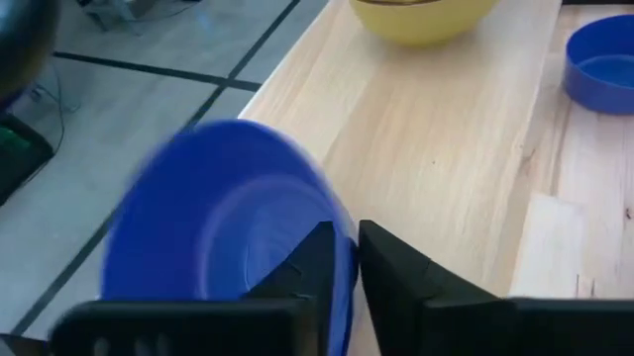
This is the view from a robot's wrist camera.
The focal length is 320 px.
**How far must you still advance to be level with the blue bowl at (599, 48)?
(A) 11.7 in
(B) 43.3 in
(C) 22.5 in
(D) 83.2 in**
A

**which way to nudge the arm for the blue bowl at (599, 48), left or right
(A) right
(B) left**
A

